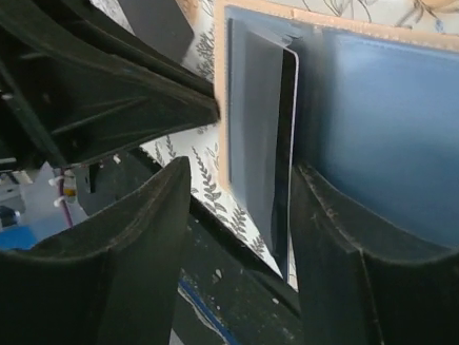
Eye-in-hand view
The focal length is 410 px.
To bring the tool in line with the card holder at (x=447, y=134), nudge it right.
